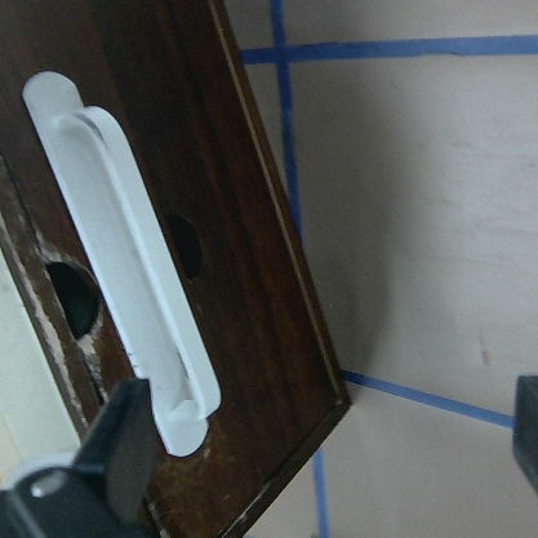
Edge to edge, the handle at pixel (85, 143) spans 1.4 inches.
